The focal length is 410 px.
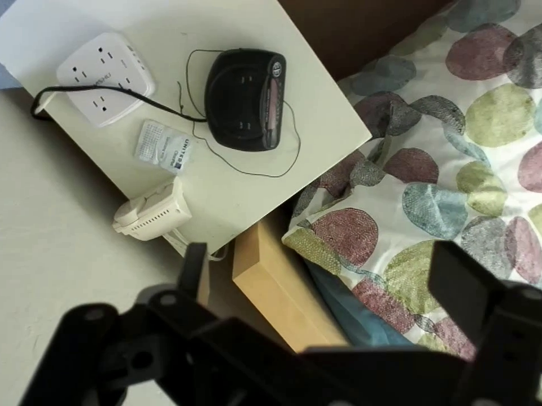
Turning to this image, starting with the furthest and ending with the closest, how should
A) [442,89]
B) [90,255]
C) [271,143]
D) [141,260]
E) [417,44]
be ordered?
[417,44] > [442,89] > [141,260] > [271,143] > [90,255]

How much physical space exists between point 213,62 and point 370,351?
0.55 meters

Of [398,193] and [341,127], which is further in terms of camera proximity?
[398,193]

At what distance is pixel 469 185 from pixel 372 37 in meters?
0.60

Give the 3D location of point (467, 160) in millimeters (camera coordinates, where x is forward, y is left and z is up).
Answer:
(834, -381, 83)

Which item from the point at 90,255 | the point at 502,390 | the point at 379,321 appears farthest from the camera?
the point at 379,321

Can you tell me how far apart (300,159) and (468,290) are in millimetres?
498

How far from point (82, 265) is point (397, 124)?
2.227ft

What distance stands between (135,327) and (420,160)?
787 millimetres

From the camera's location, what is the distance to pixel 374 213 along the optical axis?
0.72 m

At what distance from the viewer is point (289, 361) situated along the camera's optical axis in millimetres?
84

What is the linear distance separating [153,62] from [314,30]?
73.0 cm

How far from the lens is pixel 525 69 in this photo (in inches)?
34.36

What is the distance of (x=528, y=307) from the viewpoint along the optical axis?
0.11 m

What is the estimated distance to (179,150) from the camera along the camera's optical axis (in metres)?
0.61

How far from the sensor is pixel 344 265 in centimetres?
70.5

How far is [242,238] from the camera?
70.1 cm

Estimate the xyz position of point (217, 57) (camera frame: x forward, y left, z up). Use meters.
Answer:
(0.582, 0.076, 0.206)

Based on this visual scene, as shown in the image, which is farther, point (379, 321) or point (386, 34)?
point (386, 34)

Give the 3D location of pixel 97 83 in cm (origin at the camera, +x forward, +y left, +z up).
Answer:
(54.3, 23.3, 16.0)

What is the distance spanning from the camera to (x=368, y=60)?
1.22 m

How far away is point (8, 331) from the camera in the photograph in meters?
0.37

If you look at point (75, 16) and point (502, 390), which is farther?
point (75, 16)
